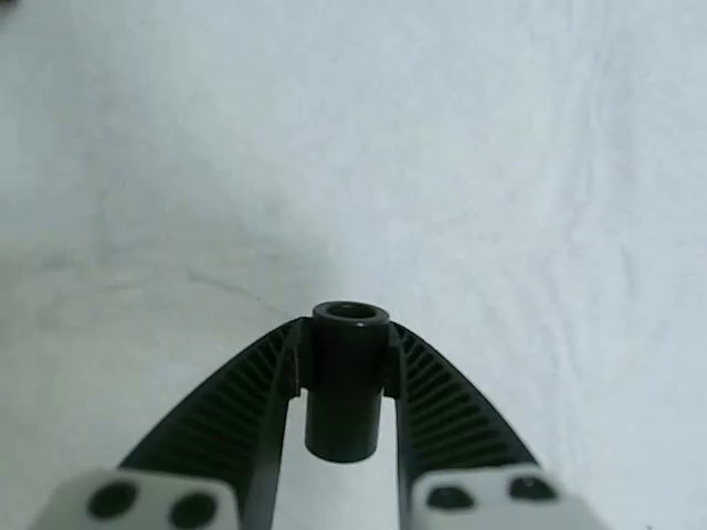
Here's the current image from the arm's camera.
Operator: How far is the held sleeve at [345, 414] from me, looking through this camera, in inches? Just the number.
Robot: 4.9
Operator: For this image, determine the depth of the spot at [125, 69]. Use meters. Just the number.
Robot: 0.152
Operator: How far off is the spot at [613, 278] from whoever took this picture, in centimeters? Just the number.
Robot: 15.3
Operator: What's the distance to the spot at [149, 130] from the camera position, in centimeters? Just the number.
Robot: 15.3
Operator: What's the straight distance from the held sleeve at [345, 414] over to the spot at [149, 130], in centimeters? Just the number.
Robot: 10.4
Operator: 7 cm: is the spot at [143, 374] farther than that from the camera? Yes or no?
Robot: Yes
